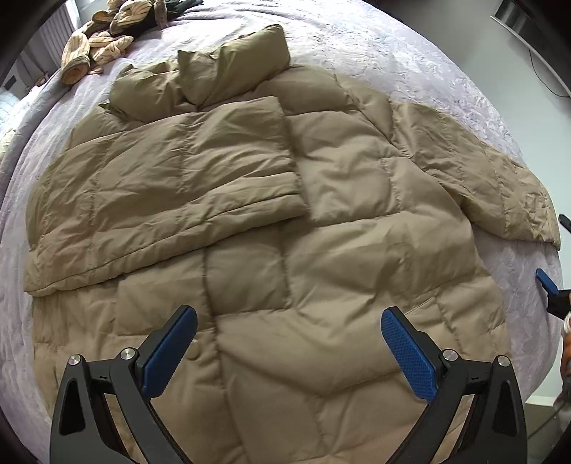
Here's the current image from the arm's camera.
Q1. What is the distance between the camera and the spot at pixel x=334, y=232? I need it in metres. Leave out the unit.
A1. 0.158

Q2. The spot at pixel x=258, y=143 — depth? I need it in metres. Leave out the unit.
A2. 0.177

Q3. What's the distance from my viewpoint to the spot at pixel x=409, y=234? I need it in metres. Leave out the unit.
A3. 0.153

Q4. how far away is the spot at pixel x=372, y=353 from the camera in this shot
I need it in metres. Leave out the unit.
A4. 0.126

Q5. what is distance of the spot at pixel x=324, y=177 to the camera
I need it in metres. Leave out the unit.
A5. 0.173

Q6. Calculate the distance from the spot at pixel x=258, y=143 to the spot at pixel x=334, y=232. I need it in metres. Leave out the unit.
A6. 0.100

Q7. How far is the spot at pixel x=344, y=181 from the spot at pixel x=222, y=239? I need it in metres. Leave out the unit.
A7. 0.105

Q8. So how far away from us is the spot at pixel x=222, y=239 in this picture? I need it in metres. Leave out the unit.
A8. 0.153

